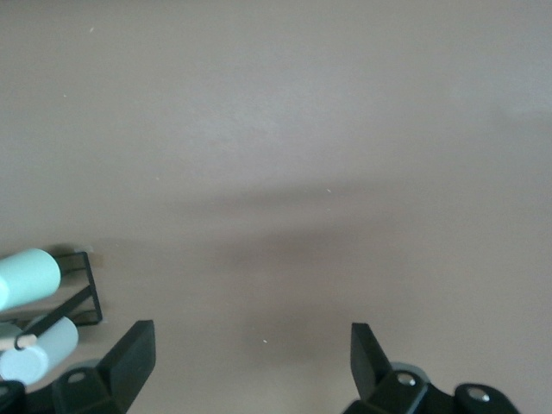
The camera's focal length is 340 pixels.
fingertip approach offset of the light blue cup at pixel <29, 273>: 28.4 cm
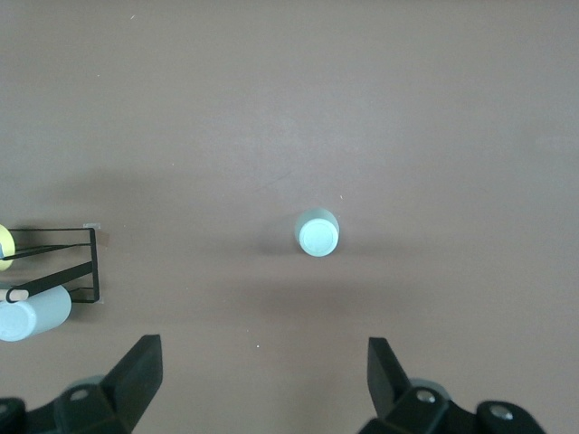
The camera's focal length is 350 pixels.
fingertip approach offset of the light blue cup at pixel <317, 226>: 33.6 cm
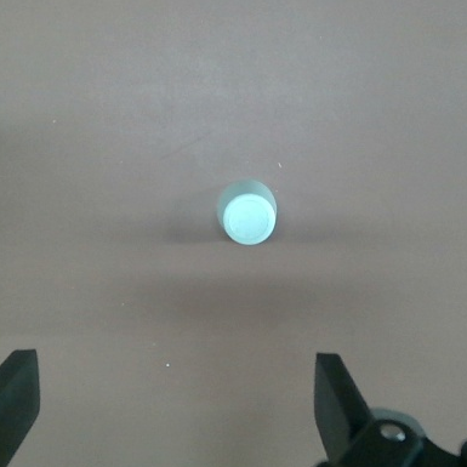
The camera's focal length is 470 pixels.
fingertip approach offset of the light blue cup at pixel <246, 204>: 33.6 cm
